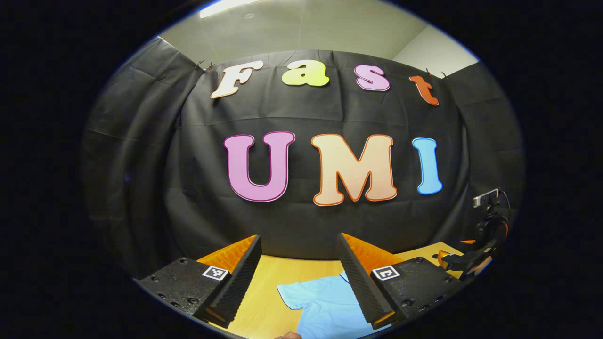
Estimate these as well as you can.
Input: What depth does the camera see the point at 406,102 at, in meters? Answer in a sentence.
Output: The distance from the camera to the point at 406,102 is 0.53 m.
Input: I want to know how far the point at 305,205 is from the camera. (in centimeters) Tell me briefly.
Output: The point at 305,205 sits 55 cm from the camera.
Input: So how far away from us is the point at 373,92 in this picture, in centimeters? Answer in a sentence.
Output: The camera sees the point at 373,92 at a depth of 58 cm.
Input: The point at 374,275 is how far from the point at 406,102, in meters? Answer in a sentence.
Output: The vector from the point at 406,102 to the point at 374,275 has a length of 0.81 m.
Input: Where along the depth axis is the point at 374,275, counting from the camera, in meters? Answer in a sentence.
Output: Relative to the camera, the point at 374,275 sits at a depth of 0.06 m.
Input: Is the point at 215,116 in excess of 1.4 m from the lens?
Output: no
